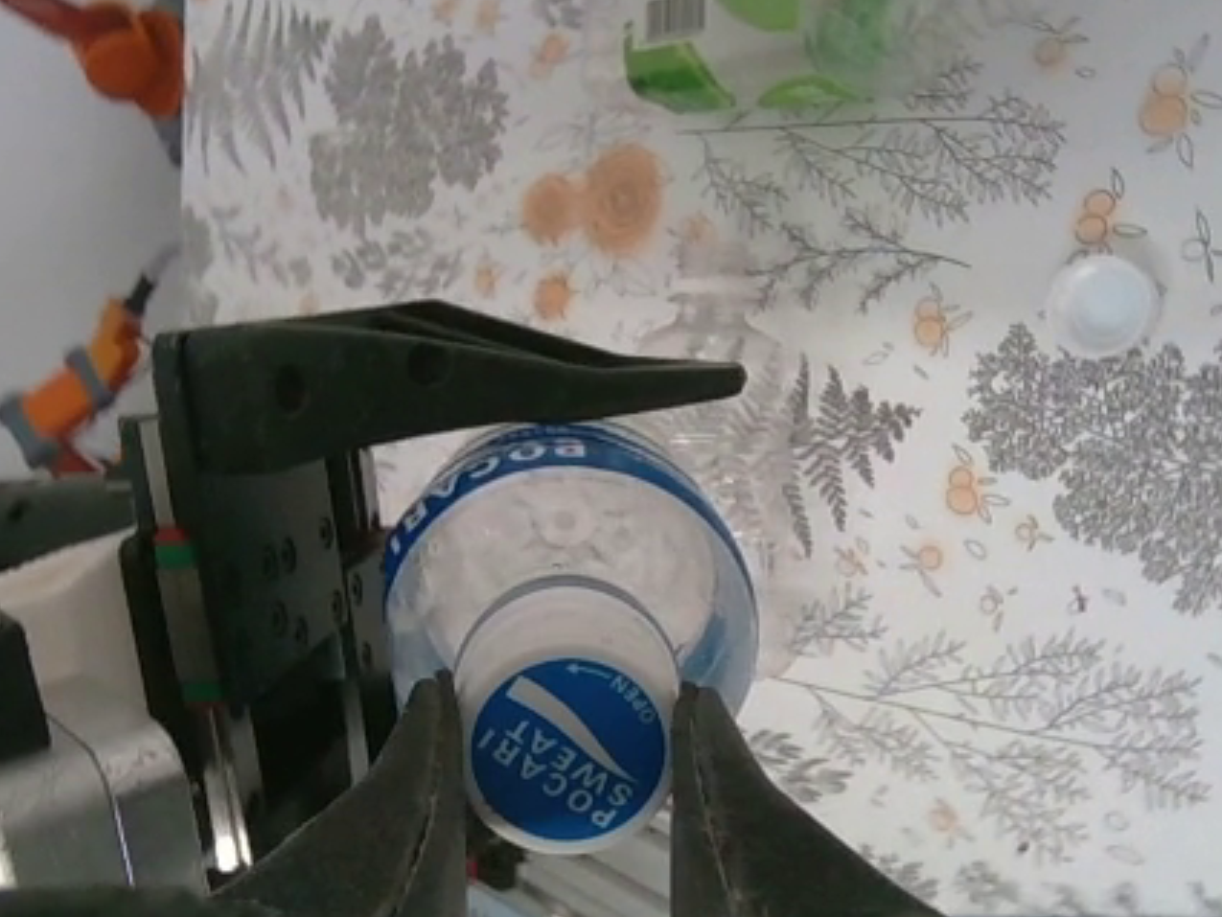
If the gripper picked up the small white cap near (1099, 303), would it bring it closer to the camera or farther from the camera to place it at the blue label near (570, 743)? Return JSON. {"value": "closer"}
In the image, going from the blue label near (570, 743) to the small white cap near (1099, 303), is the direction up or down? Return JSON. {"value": "up"}
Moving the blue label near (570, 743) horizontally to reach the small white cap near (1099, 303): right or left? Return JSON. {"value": "right"}
